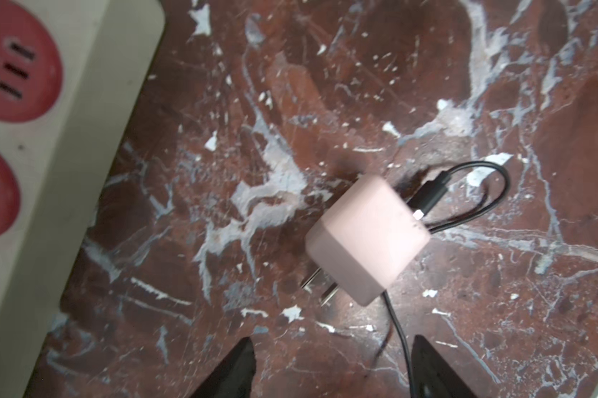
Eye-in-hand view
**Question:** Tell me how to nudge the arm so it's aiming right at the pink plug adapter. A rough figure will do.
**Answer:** 2cm to the right, 3cm up

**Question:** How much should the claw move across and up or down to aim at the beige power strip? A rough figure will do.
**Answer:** 10cm to the left, 7cm up

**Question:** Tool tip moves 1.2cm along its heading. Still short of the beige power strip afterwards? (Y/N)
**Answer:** Y

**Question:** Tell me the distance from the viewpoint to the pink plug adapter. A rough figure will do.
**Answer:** 11cm

